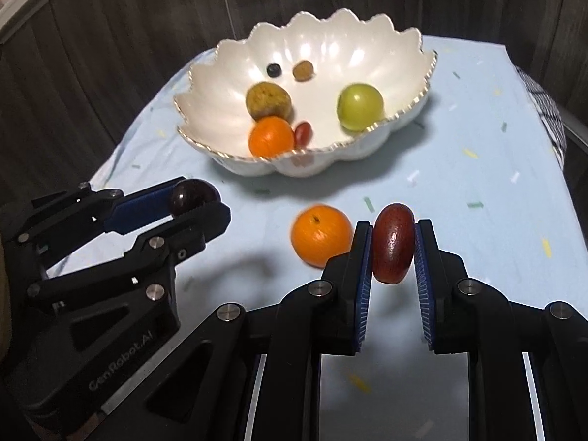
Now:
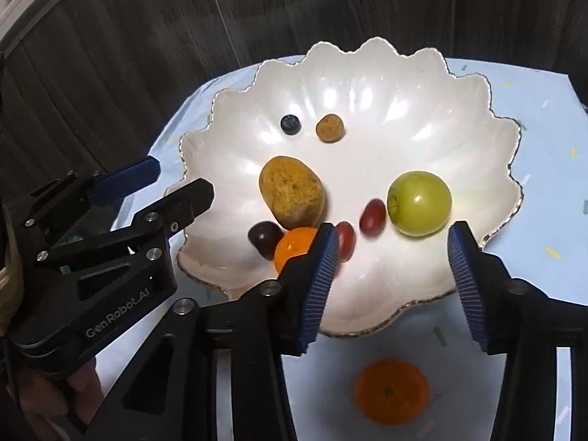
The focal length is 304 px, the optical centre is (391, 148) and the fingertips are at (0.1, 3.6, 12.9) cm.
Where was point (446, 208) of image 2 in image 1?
[378, 109]
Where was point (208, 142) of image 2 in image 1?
[210, 74]
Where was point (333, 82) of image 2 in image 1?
[309, 39]
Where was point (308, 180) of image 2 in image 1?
[280, 92]
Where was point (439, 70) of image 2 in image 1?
[388, 30]
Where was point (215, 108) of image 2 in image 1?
[218, 51]
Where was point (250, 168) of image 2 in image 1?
[240, 96]
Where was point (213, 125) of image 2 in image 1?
[215, 62]
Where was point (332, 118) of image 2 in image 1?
[306, 63]
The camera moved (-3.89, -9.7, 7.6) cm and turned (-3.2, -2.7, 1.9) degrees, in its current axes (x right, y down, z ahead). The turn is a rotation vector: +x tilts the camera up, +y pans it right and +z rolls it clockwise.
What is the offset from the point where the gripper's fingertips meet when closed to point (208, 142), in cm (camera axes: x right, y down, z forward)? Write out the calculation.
Match in image 1: (210, 74)
Lens distortion: too large to triangulate
Estimated depth ~ 24.9 cm
Right of the camera ~ -17.3 cm
Down from the camera ~ -0.5 cm
Offset = (right, down, depth) - fingertips = (-17.3, -0.5, 24.9) - (0.1, 3.6, 12.9) = (-17.4, -4.1, 12.0) cm
Would closing now pinch that exact spot? no
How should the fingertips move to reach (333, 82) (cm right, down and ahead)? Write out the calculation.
Match in image 1: (309, 39)
Lens distortion: too large to triangulate
Estimated depth ~ 31.6 cm
Right of the camera ~ -6.2 cm
Down from the camera ~ -7.1 cm
Offset = (right, down, depth) - fingertips = (-6.2, -7.1, 31.6) - (0.1, 3.6, 12.9) = (-6.3, -10.7, 18.7) cm
Would closing now pinch that exact spot? no
